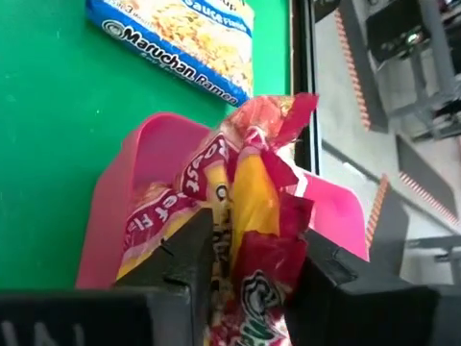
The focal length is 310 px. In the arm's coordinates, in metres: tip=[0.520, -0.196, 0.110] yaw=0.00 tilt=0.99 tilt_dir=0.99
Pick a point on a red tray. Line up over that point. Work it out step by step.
Red tray: at (118, 206)
Where the gripper would land: (121, 256)
Offset right in the picture: about -0.028 m
Offset up in the picture: about 0.011 m
Picture right, in the arm's axes = (cos(yaw), sin(yaw)) = (cos(0.00), sin(0.00)) = (1.000, 0.000)
Picture up, in the arm's axes = (-sin(yaw), cos(yaw)) = (0.000, 1.000)
Move = offset right * picture right + offset up * picture up = -0.028 * (1.000, 0.000) + 0.011 * (0.000, 1.000) = (-0.028, 0.011) m
New position = tip + move = (0.520, -0.196) + (-0.028, 0.011) = (0.492, -0.185) m
Length of the move = sqrt((-0.028)^2 + 0.011^2) = 0.030 m
Lined up before moving (within 0.02 m)? 0.030 >= 0.02, so no
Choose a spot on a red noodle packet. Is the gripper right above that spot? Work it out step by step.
Red noodle packet: at (243, 226)
Where the gripper would land: (121, 256)
Offset right in the picture: about -0.018 m (measured parallel to the ground, though from here the point appears right of the landing spot)
Offset up in the picture: about -0.007 m (measured parallel to the ground, though from here the point appears above the landing spot)
Picture right, in the arm's axes = (cos(yaw), sin(yaw)) = (cos(0.00), sin(0.00)) = (1.000, 0.000)
Picture up, in the arm's axes = (-sin(yaw), cos(yaw)) = (0.000, 1.000)
Move = offset right * picture right + offset up * picture up = -0.018 * (1.000, 0.000) + (-0.007) * (0.000, 1.000) = (-0.018, -0.007) m
New position = tip + move = (0.520, -0.196) + (-0.018, -0.007) = (0.502, -0.203) m
Length of the move = sqrt((-0.018)^2 + (-0.007)^2) = 0.019 m
Lined up (within 0.02 m)? 0.019 < 0.02, so yes
